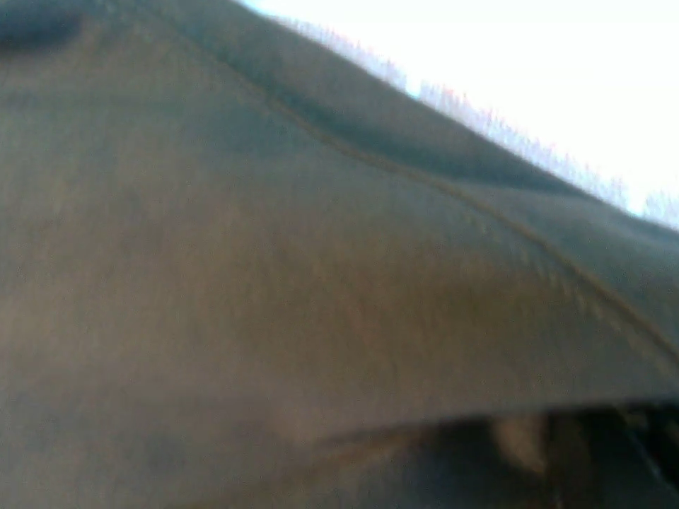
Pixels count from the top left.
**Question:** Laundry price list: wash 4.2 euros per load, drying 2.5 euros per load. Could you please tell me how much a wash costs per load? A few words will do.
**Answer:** 4.2 euros per load

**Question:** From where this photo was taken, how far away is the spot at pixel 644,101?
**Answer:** 12.2cm

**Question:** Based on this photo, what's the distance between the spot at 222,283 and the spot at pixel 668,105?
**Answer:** 9.3cm

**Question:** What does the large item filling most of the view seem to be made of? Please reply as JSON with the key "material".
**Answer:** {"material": "fabric"}

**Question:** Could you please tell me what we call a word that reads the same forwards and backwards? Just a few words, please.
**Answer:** A palindrome

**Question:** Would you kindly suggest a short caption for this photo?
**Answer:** Close-up of a brownish-grey surface with a seam

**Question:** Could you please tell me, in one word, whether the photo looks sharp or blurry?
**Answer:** Blurry

